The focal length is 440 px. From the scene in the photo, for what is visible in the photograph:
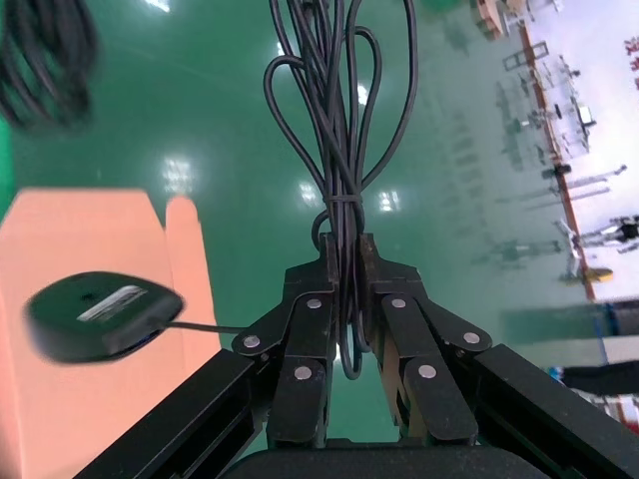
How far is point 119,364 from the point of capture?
1.502 feet

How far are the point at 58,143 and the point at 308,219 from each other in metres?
0.441

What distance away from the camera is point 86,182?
0.535 meters

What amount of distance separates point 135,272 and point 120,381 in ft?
0.381

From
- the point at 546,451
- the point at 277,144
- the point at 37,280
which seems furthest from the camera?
the point at 277,144

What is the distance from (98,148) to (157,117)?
0.110 m

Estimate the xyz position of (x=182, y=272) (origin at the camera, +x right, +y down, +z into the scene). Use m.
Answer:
(-0.167, 0.041, 0.528)

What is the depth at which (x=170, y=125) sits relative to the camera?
64.8 cm

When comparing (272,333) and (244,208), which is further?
(244,208)

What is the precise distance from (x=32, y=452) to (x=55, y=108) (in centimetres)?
37.8

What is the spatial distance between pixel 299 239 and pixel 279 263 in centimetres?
7.9

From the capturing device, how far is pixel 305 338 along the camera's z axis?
0.101 meters

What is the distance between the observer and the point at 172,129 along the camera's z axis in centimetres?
65.1

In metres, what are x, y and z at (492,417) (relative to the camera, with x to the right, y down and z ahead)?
(0.037, 0.038, 0.093)

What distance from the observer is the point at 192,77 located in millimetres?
702

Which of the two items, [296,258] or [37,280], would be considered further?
[296,258]

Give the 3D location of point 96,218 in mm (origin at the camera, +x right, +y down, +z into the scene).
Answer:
(-240, -23, 467)

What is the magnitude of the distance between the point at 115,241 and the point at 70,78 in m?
0.222

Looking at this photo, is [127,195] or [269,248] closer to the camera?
[127,195]

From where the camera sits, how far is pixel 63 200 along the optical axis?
1.464 ft

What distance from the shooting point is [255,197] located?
74.6 centimetres

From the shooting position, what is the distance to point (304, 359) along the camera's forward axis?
9.4 centimetres

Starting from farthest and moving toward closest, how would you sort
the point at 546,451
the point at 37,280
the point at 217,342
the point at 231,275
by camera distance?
the point at 231,275, the point at 217,342, the point at 37,280, the point at 546,451
